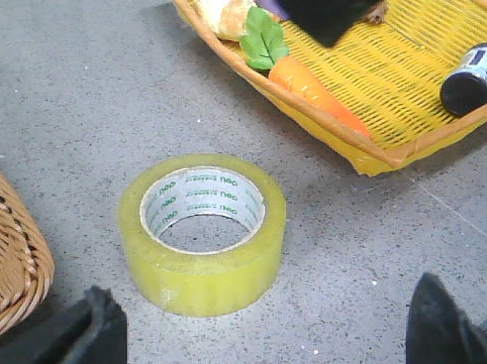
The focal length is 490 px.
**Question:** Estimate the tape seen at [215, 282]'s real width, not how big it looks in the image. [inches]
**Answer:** Roughly 3.9 in.

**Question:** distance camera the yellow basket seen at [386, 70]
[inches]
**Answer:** 21.2 in.

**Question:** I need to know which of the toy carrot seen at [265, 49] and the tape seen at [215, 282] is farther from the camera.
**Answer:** The toy carrot is the more distant one.

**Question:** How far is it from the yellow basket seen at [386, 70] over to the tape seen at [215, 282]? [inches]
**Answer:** Close to 13.7 in.

